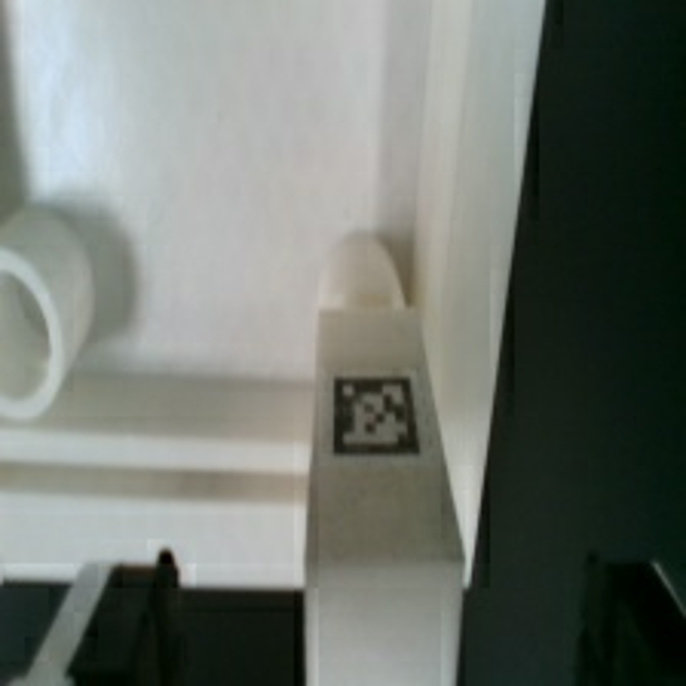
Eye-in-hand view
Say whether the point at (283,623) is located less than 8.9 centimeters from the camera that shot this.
No.
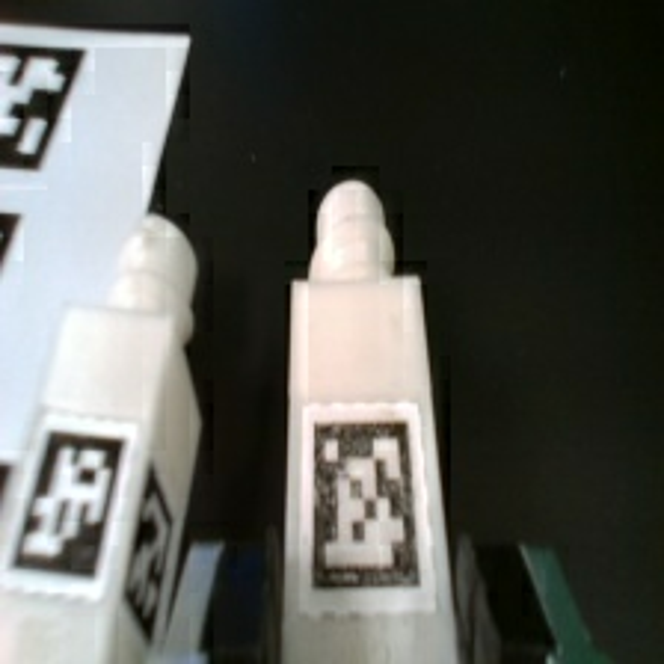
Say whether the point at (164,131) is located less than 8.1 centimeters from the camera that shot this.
No.
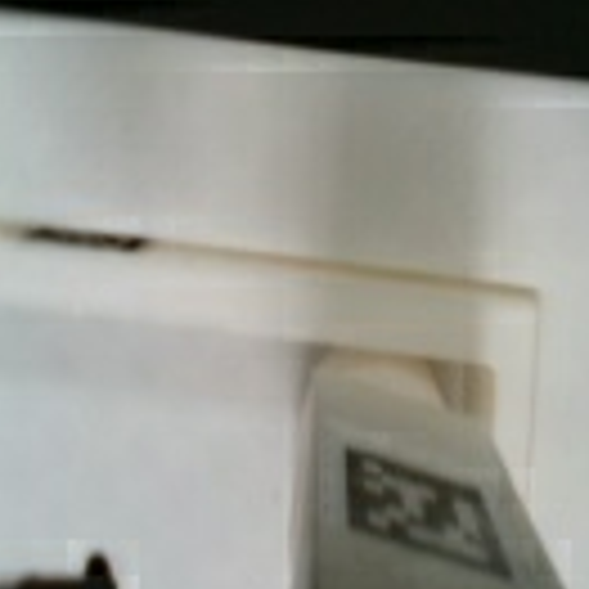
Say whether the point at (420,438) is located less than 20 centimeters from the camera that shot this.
Yes.
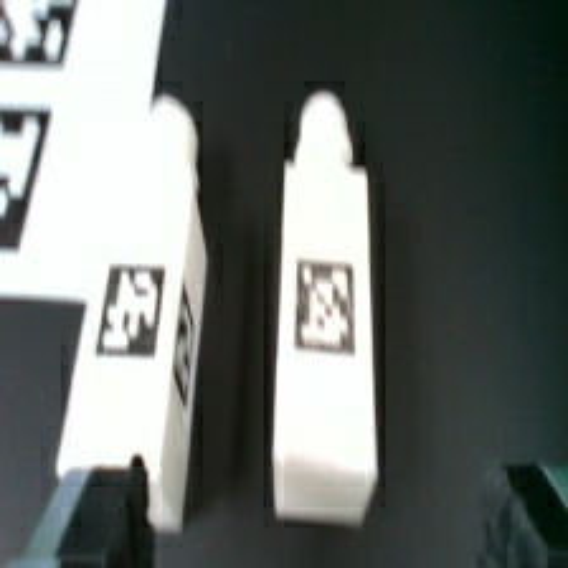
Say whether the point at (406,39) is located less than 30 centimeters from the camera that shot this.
Yes.
